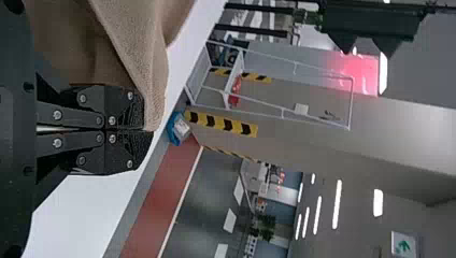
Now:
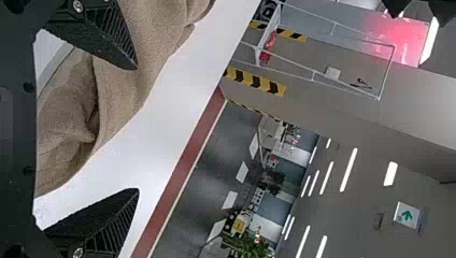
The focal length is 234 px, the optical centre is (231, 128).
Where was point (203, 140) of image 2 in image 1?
[181, 191]
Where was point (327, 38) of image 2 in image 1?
[291, 77]
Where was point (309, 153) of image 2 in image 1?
[296, 191]
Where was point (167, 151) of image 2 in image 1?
[93, 217]
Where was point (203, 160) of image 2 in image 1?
[183, 214]
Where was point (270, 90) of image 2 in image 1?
[243, 132]
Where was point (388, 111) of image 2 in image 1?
[360, 139]
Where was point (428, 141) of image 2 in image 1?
[404, 165]
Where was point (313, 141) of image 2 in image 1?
[298, 178]
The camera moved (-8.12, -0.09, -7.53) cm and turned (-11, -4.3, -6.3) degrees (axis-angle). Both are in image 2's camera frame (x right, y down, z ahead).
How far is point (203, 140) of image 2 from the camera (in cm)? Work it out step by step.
Same point in image 1: (181, 191)
Lens distortion: small
With the camera's turn undone = (181, 191) rotated by (11, 4.3, 6.3) degrees = (196, 140)
Shift in x = 196 - 203 = -7 px, too small to triangulate
Depth by eye: about 314.8 cm
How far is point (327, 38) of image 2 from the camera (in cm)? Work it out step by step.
Same point in image 1: (291, 77)
Lens distortion: small
With the camera's turn undone = (291, 77) rotated by (11, 4.3, 6.3) degrees = (323, 34)
Shift in x = 323 - 327 = -4 px, too small to triangulate
Depth by eye: about 237.8 cm
